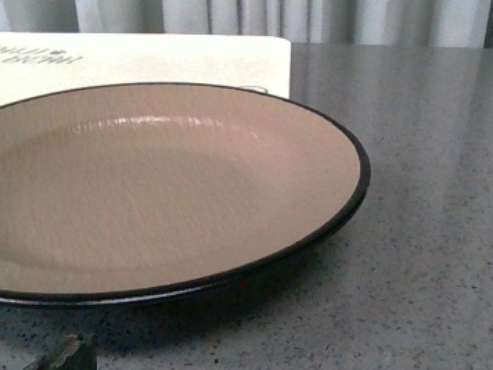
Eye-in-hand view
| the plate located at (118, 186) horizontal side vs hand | left |
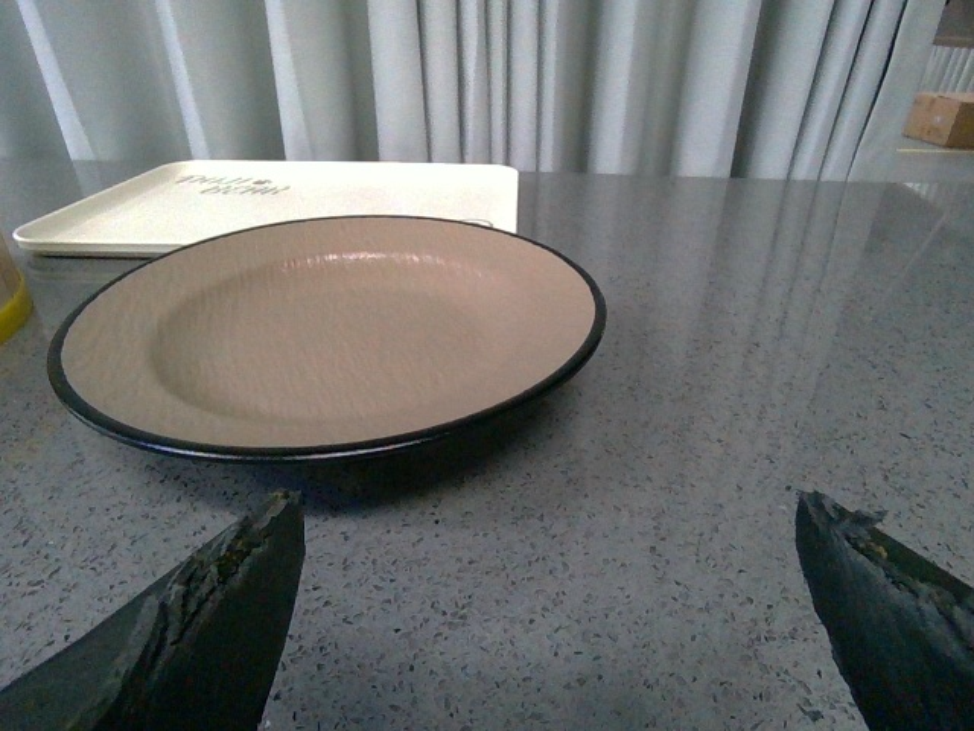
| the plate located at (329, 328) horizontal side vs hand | left |
